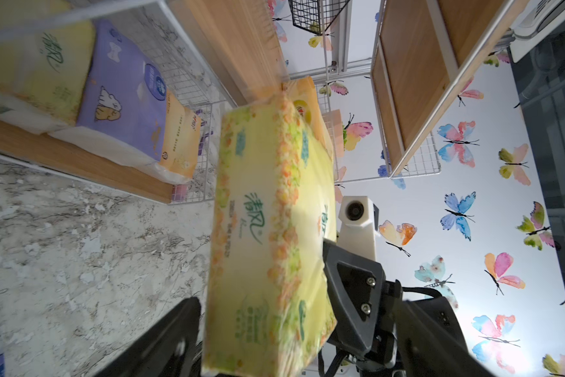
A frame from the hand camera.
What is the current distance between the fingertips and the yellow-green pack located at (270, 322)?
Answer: 16 mm
